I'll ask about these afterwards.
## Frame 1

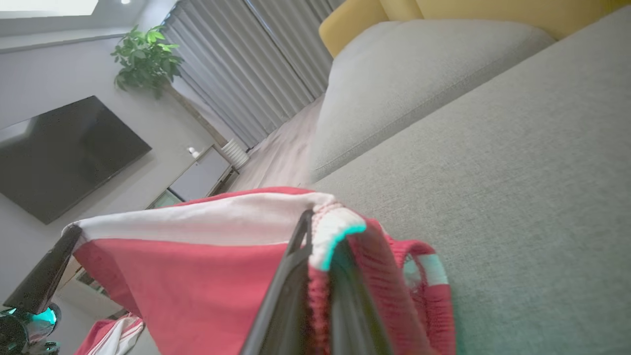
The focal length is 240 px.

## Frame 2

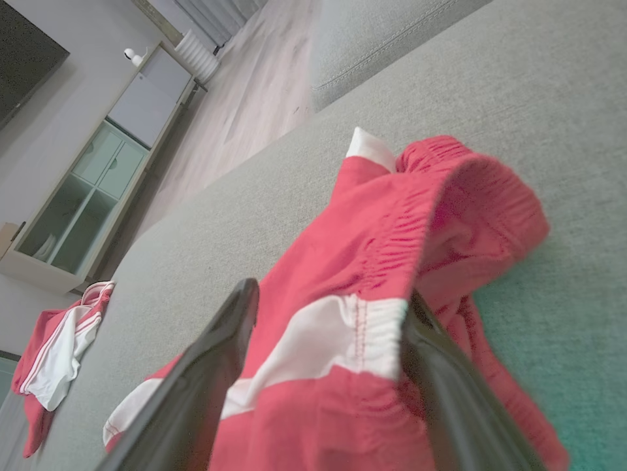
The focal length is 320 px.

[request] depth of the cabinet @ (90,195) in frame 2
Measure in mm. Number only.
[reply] 1937
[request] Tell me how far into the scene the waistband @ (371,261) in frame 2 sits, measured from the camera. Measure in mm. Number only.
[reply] 101
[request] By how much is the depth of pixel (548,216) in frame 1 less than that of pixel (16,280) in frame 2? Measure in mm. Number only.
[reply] 1613
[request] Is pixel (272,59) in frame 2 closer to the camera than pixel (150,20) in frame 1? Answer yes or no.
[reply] yes
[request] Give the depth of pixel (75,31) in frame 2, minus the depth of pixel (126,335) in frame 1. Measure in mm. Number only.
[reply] 2017
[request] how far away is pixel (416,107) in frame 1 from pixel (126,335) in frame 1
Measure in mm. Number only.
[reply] 703
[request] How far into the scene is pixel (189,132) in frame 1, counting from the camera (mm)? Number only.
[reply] 3200
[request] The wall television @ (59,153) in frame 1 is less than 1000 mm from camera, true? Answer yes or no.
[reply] no
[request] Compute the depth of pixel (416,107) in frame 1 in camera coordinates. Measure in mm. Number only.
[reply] 476
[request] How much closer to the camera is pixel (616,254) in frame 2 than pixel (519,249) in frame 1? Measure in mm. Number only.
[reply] 29
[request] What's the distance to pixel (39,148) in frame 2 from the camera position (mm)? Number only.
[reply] 2028
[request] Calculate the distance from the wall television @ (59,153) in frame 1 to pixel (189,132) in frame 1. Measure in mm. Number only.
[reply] 1482
